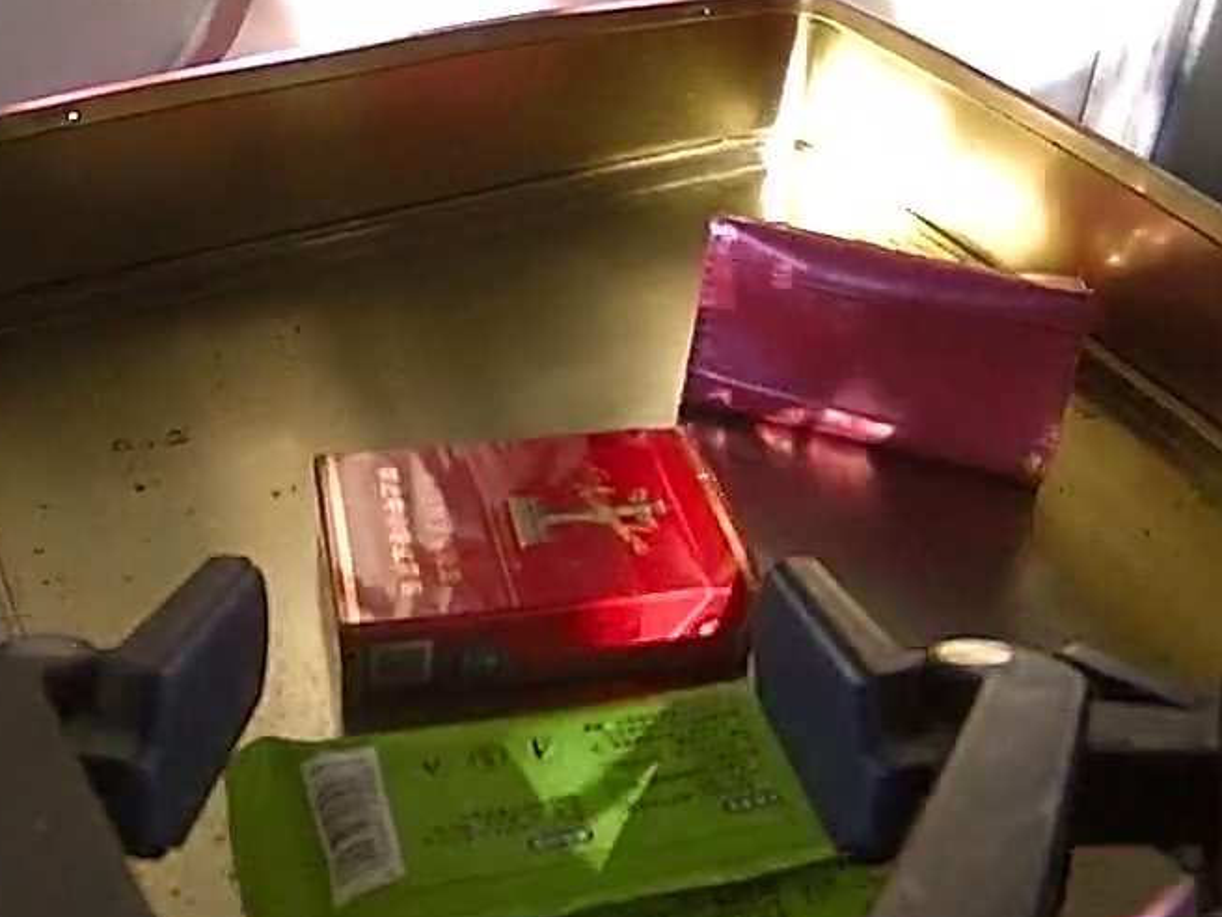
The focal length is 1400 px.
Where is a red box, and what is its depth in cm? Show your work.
Pixel: (533, 567)
Endpoints: (331, 594), (741, 546)
Apparent size = √((741 − 331)² + (594 − 546)²) = 413 px
True size ≈ 8.6 cm
Distance from the camera = focal length × true size / apparent size = 1400 × 8.6 / 413 = 29.2 cm
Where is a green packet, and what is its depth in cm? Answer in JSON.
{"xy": [388, 845], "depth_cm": 21.5}
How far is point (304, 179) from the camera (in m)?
0.41
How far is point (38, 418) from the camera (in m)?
0.34
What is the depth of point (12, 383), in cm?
35.4
